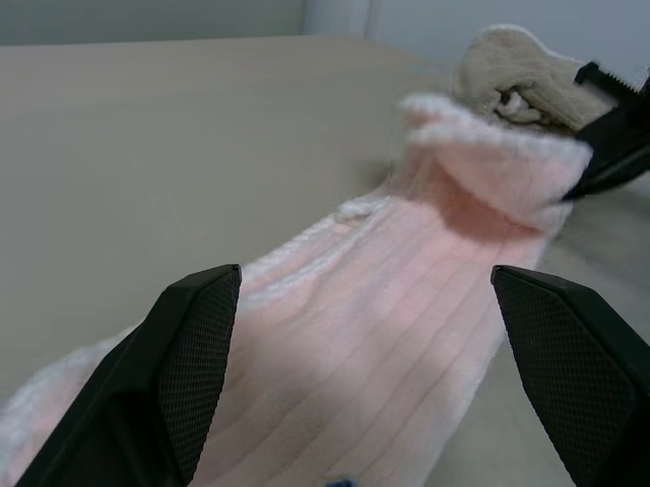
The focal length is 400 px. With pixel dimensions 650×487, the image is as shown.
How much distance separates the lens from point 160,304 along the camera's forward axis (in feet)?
0.240

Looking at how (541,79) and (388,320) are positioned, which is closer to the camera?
(388,320)

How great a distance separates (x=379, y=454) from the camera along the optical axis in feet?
0.474

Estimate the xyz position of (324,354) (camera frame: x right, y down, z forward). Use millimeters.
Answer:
(-1, 47, 170)

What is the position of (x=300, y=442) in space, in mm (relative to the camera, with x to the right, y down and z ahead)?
(-9, 70, 142)

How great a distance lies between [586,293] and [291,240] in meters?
0.174

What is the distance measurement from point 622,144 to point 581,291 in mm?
157

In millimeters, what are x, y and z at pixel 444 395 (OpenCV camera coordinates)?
(50, 63, 168)

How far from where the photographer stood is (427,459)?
0.148 metres

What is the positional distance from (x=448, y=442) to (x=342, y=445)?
0.153ft

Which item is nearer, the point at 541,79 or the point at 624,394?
the point at 624,394

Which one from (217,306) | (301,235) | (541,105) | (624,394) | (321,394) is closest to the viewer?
(624,394)

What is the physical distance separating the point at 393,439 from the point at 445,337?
2.27 inches

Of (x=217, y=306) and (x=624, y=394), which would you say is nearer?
(x=624, y=394)

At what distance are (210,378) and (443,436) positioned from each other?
0.114 meters

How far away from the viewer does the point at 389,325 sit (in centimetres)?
18.8

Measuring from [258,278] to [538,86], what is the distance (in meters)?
0.406

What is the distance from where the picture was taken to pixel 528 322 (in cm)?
8.7

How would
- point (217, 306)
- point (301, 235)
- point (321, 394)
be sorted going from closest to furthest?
point (217, 306)
point (321, 394)
point (301, 235)

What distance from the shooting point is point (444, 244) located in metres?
0.236

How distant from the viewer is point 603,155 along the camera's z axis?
7.71 inches

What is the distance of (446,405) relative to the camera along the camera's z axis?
0.540 feet

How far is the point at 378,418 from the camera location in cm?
15.4
